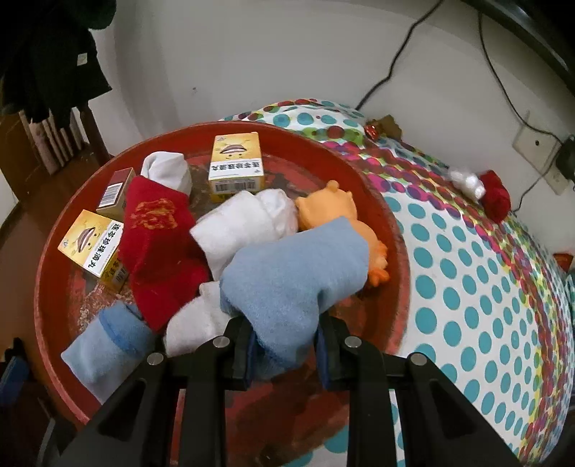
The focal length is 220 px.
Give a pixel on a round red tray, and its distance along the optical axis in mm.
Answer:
[399, 230], 157 mm

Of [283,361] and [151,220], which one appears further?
[151,220]

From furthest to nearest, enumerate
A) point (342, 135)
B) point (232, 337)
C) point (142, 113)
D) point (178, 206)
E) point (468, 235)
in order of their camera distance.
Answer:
1. point (142, 113)
2. point (342, 135)
3. point (468, 235)
4. point (178, 206)
5. point (232, 337)

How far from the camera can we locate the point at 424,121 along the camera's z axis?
29.1cm

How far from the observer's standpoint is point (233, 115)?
0.44 metres

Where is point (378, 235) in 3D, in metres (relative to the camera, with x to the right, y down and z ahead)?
(0.074, -0.007, 0.169)

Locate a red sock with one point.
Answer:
(157, 236)

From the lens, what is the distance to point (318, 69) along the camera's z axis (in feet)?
1.04

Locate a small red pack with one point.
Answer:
(117, 190)

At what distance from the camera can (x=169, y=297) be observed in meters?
0.12

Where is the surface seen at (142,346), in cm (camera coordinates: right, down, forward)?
(-8.3, 5.9, 9.8)

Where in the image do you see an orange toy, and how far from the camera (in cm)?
[331,208], 15.5 cm

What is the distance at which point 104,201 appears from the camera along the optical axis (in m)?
0.16

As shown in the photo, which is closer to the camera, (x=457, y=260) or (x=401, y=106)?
(x=457, y=260)

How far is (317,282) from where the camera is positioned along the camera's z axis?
0.09m

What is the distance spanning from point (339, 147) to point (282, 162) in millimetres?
91

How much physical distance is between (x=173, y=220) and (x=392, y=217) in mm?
164

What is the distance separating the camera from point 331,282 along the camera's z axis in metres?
0.09

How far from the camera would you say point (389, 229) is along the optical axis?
0.524 feet

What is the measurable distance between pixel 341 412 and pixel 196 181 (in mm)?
244

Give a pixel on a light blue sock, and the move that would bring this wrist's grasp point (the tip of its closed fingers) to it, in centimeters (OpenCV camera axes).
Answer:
[295, 272], offset (0.3, -2.4, -3.5)

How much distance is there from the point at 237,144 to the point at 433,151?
347mm
